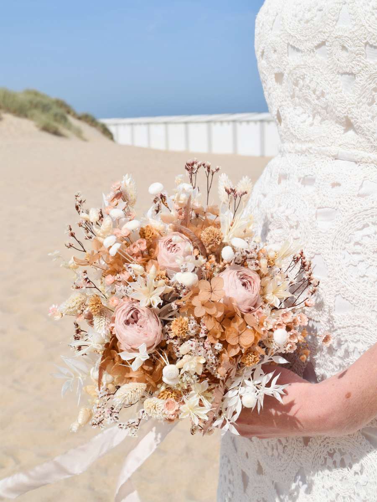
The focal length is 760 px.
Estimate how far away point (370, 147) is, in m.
0.803
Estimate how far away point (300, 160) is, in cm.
86.0
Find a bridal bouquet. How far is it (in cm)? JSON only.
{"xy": [180, 306], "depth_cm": 78.4}
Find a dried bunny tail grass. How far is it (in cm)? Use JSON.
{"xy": [129, 393], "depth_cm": 76.5}
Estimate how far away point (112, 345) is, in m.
0.805
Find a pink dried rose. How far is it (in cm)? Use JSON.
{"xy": [136, 327], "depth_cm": 75.3}
